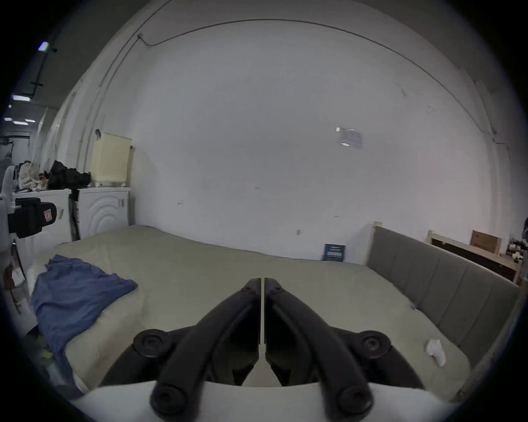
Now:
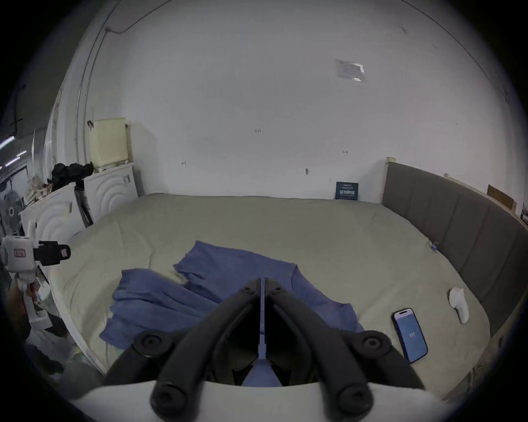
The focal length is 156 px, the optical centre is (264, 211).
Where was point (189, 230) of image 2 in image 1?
[181, 279]
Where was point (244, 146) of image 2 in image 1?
[242, 201]
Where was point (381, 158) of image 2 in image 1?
[368, 222]
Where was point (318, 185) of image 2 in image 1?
[306, 246]
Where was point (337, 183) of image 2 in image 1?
[326, 245]
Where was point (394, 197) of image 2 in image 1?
[378, 260]
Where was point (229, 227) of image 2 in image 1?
[221, 283]
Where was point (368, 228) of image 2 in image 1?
[352, 292]
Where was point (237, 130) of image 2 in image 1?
[237, 184]
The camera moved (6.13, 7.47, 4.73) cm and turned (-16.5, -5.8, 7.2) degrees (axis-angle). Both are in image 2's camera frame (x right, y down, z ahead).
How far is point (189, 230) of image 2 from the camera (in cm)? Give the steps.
Match in image 1: (181, 279)
Lens distortion: too large to triangulate
Estimated depth ≈ 65.2 cm
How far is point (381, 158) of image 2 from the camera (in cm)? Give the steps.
Match in image 1: (368, 222)
Lens distortion: too large to triangulate
Estimated depth ≈ 90.3 cm
